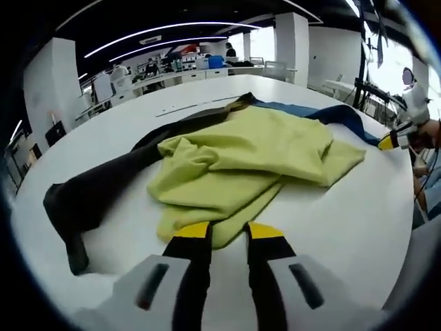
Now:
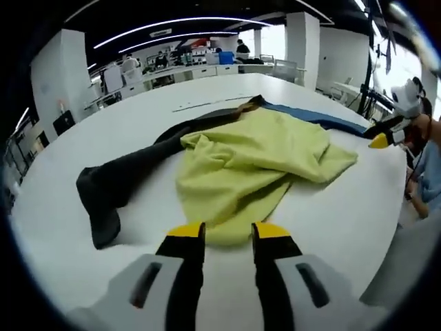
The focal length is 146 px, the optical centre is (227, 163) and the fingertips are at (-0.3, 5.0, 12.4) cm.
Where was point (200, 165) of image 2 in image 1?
[180, 171]
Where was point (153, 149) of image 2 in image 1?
[128, 158]
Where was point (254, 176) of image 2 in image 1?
[243, 181]
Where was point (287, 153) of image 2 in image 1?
[282, 152]
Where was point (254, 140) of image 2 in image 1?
[243, 140]
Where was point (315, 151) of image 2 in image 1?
[316, 148]
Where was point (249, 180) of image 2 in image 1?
[236, 185]
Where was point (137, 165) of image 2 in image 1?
[109, 177]
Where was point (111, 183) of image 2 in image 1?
[80, 200]
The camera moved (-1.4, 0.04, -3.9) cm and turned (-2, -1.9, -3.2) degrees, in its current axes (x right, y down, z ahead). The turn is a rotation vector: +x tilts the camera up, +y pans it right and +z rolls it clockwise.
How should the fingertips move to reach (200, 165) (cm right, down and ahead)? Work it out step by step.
Same point in image 1: (180, 171)
Lens distortion: too large to triangulate
Depth ~ 20.9 cm
Right of the camera = (x - centre x) * depth / focal length = (200 - 227) * 20.9 / 146 = -3.9 cm
Down from the camera = (y - centre y) * depth / focal length = (165 - 163) * 20.9 / 146 = 0.3 cm
From the fingertips = (right, down, depth) - fingertips = (-3.9, 0.3, 20.9) - (-0.3, 5.0, 12.4) = (-3.6, -4.7, 8.5) cm
Between the fingers? no
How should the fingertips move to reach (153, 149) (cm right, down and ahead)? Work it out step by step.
Same point in image 1: (128, 158)
Lens distortion: too large to triangulate
Depth ~ 21.3 cm
Right of the camera ~ -11.8 cm
Down from the camera ~ -2.1 cm
From the fingertips = (right, down, depth) - fingertips = (-11.8, -2.1, 21.3) - (-0.3, 5.0, 12.4) = (-11.5, -7.1, 8.9) cm
Between the fingers? no
